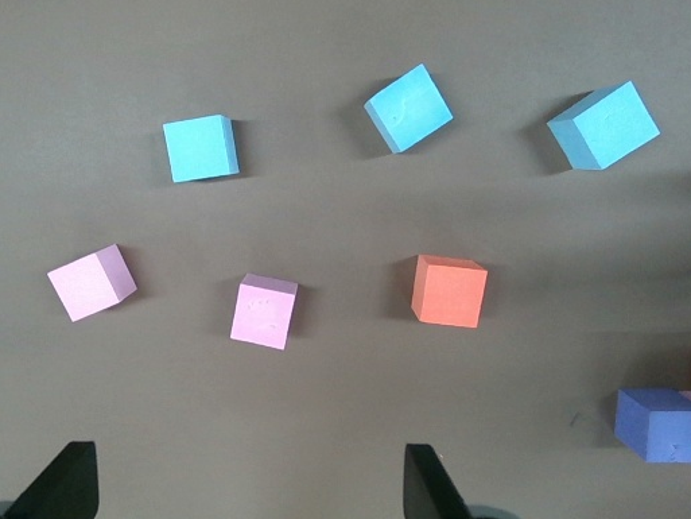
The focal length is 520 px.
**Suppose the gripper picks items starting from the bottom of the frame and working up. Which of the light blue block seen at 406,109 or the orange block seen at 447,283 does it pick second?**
The light blue block.

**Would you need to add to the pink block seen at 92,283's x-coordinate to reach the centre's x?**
Yes.

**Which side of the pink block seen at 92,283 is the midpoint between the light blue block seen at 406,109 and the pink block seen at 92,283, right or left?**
Right.

